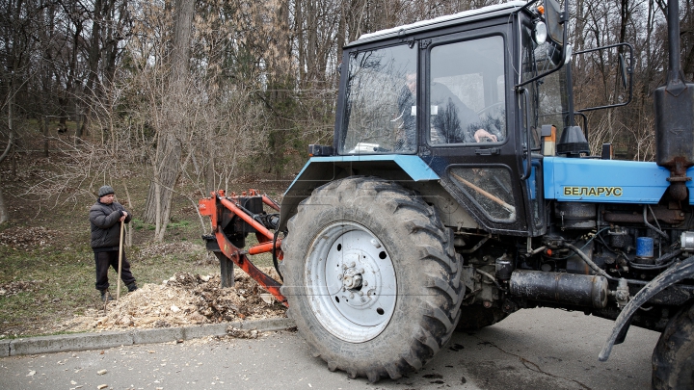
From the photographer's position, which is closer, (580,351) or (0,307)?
(580,351)

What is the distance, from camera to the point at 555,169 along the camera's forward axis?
3.77 meters

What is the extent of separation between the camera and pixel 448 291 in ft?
11.9

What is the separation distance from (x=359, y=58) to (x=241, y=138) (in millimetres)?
6451

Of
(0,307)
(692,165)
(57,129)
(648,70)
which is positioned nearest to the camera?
(692,165)

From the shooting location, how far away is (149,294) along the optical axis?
18.3ft

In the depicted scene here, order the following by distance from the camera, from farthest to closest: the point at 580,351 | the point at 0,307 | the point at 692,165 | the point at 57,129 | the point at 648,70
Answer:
1. the point at 57,129
2. the point at 648,70
3. the point at 0,307
4. the point at 580,351
5. the point at 692,165

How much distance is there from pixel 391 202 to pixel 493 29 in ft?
4.83

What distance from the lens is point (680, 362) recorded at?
3049mm

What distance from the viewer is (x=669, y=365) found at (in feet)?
10.1

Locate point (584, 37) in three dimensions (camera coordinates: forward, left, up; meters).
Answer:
(20.67, -9.70, 6.45)

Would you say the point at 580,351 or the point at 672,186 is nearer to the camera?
the point at 672,186

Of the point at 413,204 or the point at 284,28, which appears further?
the point at 284,28

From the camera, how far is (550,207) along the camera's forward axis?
3893 mm

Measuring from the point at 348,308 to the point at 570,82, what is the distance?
9.68 ft

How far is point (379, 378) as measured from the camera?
3916 millimetres

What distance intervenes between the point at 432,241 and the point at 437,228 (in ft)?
0.37

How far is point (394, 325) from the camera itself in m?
3.79

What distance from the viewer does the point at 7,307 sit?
19.0 feet

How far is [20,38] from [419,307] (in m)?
14.0

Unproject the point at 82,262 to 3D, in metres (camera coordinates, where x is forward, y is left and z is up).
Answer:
(8.76, 4.57, -1.17)

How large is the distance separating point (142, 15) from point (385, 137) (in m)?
8.74

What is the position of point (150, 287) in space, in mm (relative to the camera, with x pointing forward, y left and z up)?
(5816, 2252, -1062)
